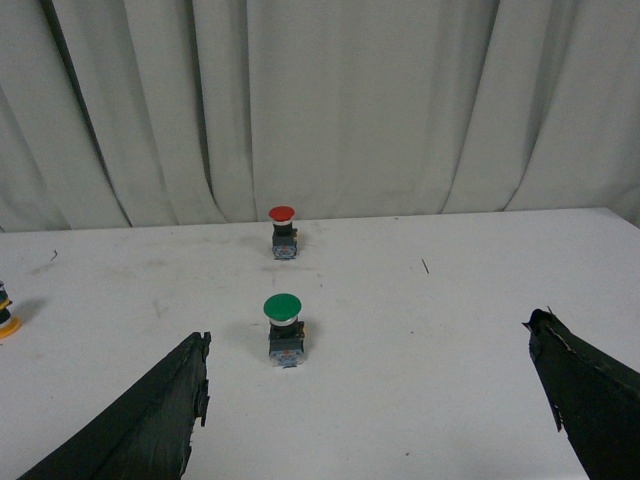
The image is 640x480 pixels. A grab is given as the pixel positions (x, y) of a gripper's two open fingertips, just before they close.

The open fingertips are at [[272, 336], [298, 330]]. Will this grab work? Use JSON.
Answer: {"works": false, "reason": "too_narrow"}

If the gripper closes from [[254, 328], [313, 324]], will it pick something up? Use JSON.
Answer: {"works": true}

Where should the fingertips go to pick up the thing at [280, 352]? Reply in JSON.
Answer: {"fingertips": [[255, 330], [311, 324]]}

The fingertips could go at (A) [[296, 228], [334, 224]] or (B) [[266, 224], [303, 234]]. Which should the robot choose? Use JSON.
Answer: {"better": "B", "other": "finger_hits_object"}

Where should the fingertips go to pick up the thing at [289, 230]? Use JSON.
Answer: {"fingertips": [[263, 231], [302, 228]]}

